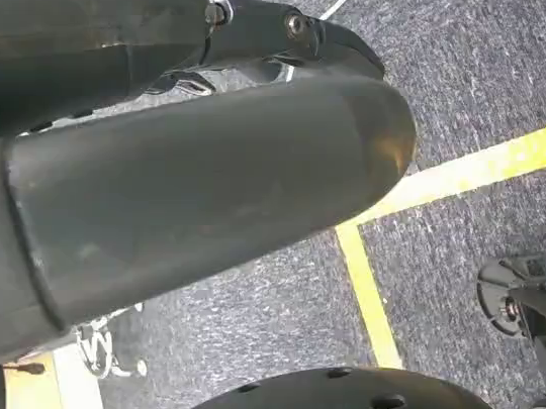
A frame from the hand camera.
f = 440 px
camera depth of the spot at (531,173) (centimeters)	48
the spot at (296,266) depth from viewpoint (centimeters)	73
Distance (the spot at (450,346), the spot at (531,173)) (centimeters)	24
the spot at (466,65) z distance from camera (centimeters)	51
the spot at (497,6) distance from viewpoint (centimeters)	48
